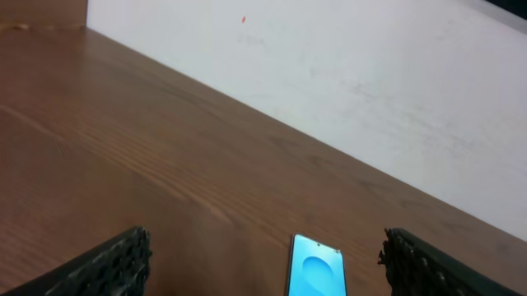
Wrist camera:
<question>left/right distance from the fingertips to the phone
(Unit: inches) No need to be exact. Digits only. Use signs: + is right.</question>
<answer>+2</answer>
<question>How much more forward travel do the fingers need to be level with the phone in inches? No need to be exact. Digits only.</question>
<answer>5</answer>
